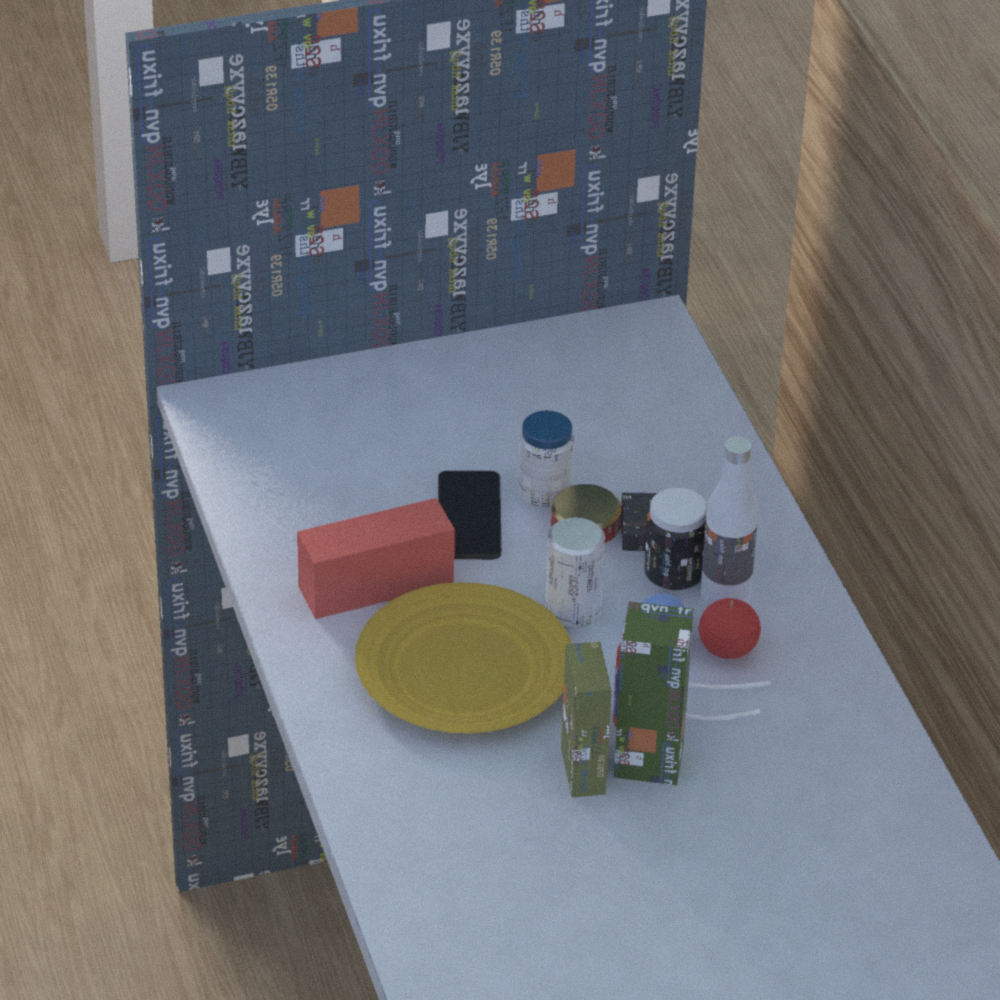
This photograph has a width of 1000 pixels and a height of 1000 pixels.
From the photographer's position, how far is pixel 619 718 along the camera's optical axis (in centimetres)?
392.0

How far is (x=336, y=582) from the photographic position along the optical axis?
4.144 meters

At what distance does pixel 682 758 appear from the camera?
13.148ft

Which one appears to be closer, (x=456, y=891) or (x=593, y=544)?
(x=456, y=891)

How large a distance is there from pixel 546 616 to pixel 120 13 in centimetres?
210.7

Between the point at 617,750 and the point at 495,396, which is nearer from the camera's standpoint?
the point at 617,750

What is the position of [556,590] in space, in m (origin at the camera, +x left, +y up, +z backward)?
(-0.066, -0.106, -4.134)

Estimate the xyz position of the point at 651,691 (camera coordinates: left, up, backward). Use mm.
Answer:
(-166, -210, -3885)

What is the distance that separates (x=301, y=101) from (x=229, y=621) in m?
0.835

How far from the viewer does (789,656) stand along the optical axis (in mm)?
4138

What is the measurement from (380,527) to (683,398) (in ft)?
1.726

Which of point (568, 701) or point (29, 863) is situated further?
point (29, 863)

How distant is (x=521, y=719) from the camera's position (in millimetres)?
4018

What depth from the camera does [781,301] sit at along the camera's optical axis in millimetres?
6185

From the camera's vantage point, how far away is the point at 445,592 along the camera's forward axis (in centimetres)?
418.1

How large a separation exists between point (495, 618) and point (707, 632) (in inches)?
10.01

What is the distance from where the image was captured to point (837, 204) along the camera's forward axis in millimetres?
4495
